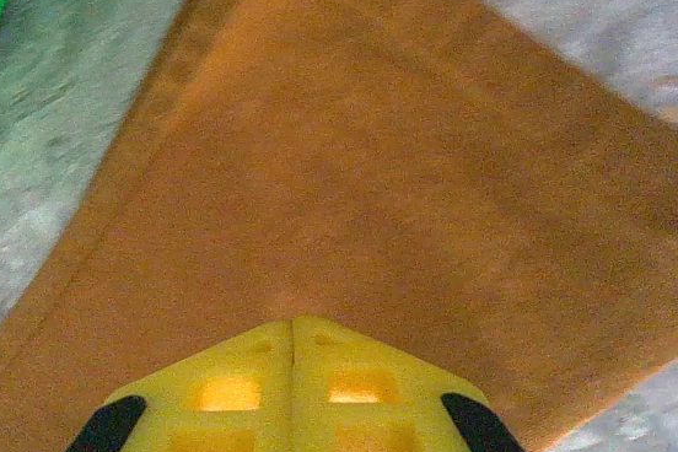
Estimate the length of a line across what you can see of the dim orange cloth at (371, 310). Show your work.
Physical size ≈ 19.7 cm
Edges: (104, 158), (572, 426)
Size in pixels = √((572 - 104)² + (426 - 158)²) = 539 px
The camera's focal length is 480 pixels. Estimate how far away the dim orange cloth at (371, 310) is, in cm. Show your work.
Distance from the camera = focal length · physical size / size in pixels = 480 · 19.7 / 539 = 17.5 cm
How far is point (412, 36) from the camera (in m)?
0.154
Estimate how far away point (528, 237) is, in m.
0.151
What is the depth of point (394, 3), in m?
0.154
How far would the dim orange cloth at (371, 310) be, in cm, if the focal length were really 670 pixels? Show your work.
Distance from the camera = focal length · physical size / size in pixels = 670 · 19.7 / 539 = 24.5 cm
